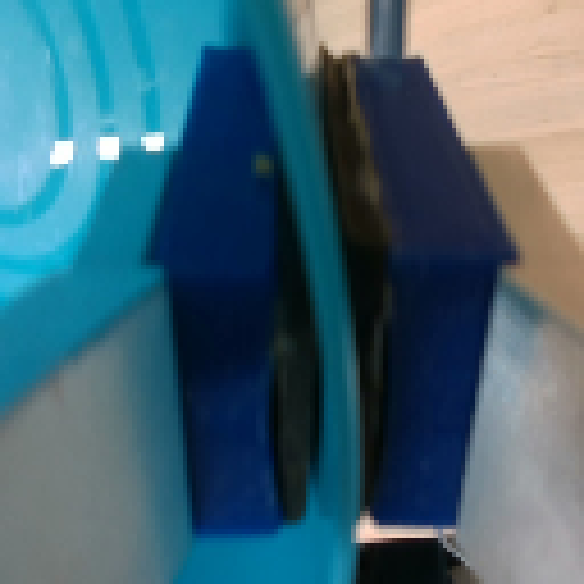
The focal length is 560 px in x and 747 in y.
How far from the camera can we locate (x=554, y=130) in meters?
0.408

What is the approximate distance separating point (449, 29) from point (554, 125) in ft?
0.311

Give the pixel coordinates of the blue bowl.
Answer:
(93, 184)

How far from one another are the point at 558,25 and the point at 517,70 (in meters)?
0.032

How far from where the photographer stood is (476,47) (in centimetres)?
38.7

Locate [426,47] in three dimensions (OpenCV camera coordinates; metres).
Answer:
(0.092, -0.125, 0.390)

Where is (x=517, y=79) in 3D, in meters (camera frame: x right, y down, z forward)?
(0.156, -0.109, 0.394)

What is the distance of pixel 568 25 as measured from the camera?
14.97 inches

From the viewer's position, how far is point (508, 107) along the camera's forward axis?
0.403 metres

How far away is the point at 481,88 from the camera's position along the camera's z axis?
399 mm

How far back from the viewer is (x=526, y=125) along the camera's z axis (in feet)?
1.338

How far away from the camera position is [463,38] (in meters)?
0.385

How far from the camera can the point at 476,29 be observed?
1.253 feet
